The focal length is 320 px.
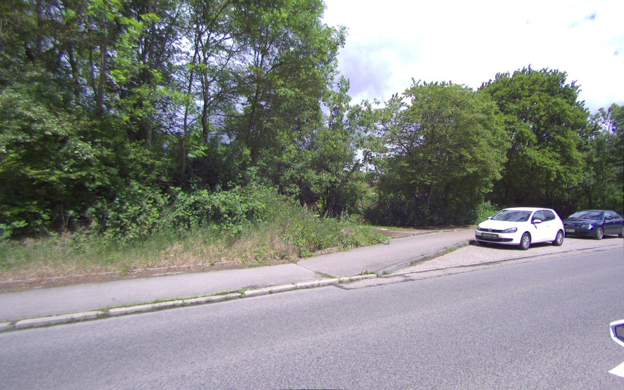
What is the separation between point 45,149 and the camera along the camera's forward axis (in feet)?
23.5

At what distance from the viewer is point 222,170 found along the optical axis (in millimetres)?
10251

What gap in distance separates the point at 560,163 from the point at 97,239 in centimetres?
3642

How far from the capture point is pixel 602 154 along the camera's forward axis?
34.5 meters

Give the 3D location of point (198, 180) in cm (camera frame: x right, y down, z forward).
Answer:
(-358, -51, 988)

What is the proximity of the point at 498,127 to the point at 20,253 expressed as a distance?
28863 millimetres

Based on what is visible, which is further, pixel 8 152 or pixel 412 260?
pixel 412 260

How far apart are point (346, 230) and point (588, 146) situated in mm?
39812

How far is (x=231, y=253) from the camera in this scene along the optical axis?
8099mm

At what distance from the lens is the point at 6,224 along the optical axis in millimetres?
6690

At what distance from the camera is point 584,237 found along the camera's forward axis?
49.0 feet

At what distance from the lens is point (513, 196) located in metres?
41.4

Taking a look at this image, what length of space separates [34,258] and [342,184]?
2073 cm

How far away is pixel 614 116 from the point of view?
35061 millimetres

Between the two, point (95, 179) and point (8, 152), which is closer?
point (8, 152)

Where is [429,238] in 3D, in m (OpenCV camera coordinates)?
(4.55, 1.55, 12.70)

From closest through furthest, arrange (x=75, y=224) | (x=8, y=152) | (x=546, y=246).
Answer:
1. (x=8, y=152)
2. (x=75, y=224)
3. (x=546, y=246)

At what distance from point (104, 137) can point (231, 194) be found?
11.0ft

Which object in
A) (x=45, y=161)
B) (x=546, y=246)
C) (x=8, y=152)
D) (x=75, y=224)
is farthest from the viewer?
(x=546, y=246)

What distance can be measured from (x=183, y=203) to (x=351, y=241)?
210 inches

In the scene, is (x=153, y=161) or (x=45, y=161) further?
(x=153, y=161)

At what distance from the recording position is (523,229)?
1198 cm

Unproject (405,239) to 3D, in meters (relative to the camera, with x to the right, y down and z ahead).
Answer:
(3.42, 1.51, 12.06)
